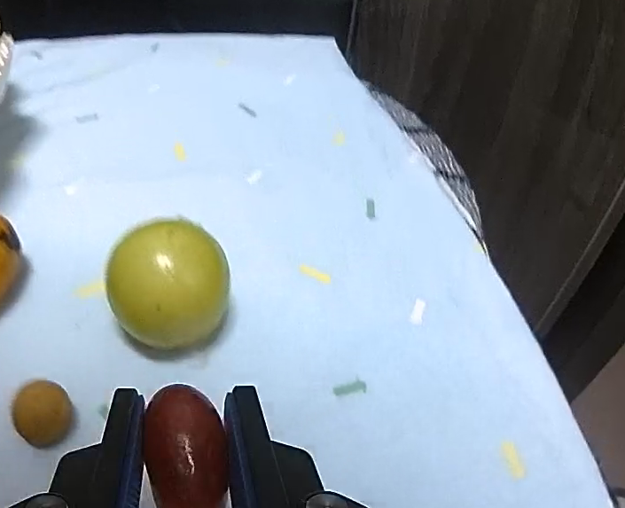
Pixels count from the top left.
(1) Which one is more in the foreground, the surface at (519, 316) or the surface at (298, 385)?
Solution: The nearer one is the surface at (298, 385).
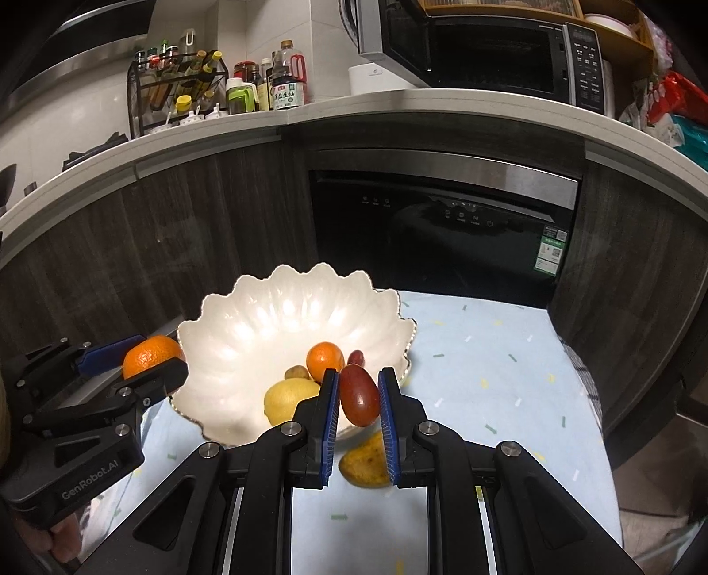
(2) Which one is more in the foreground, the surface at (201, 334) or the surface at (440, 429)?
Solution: The nearer one is the surface at (440, 429).
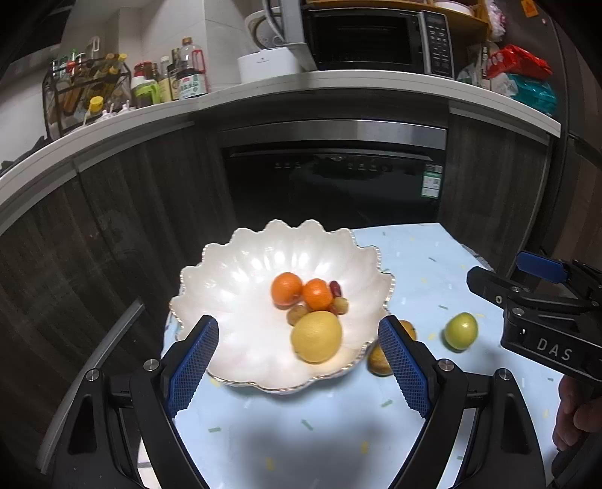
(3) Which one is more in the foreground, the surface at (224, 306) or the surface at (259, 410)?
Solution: The nearer one is the surface at (259, 410).
